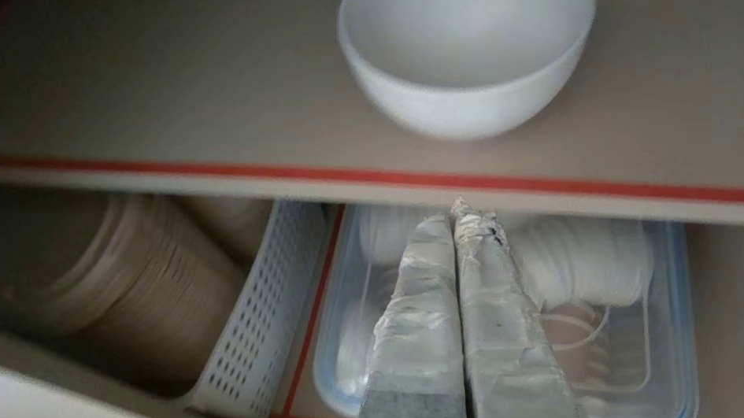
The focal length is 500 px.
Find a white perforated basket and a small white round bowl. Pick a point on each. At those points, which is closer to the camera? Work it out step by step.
White perforated basket: pixel (232, 393), depth ≈ 52.9 cm
Small white round bowl: pixel (463, 37), depth ≈ 29.4 cm
Depths: 29.4 < 52.9
Closer: small white round bowl
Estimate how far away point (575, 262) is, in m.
0.46
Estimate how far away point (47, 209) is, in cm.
40.3
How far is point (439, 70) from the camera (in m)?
0.28
